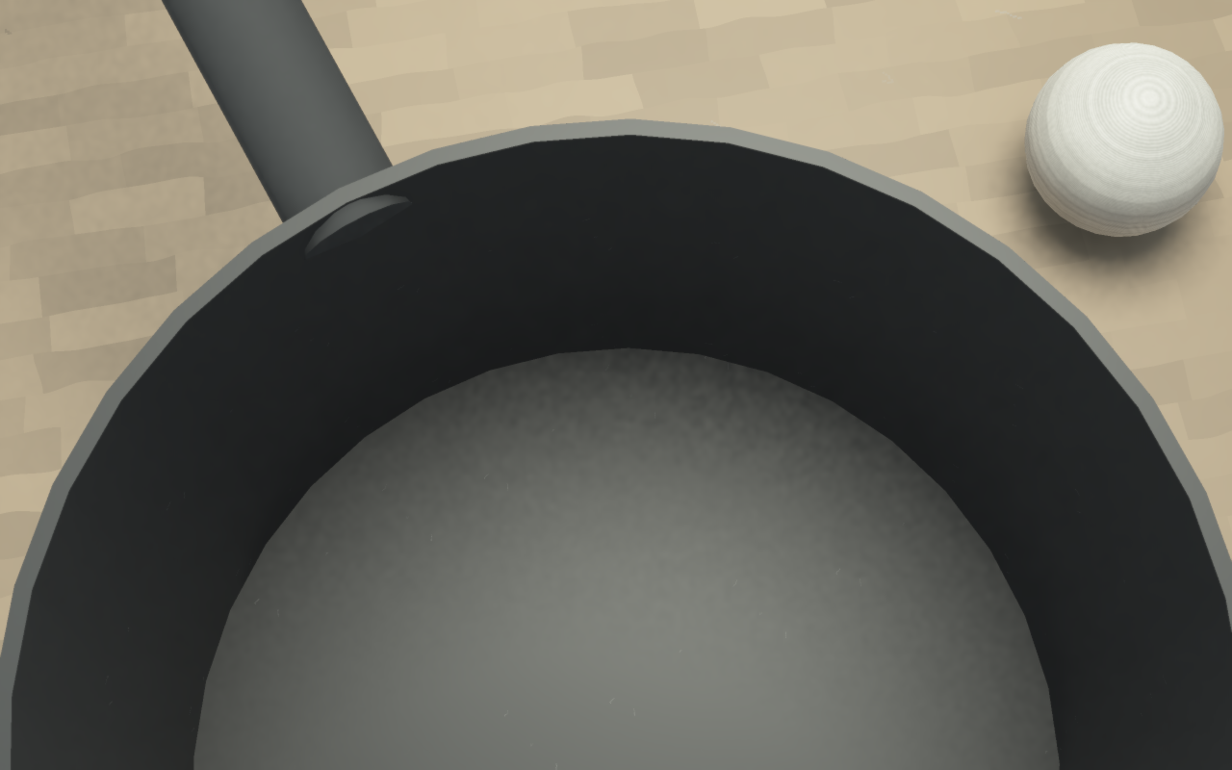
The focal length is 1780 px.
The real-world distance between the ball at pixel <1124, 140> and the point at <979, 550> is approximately 0.096 metres.
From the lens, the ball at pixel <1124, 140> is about 0.387 metres away.
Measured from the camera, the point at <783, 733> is 0.387 metres away.
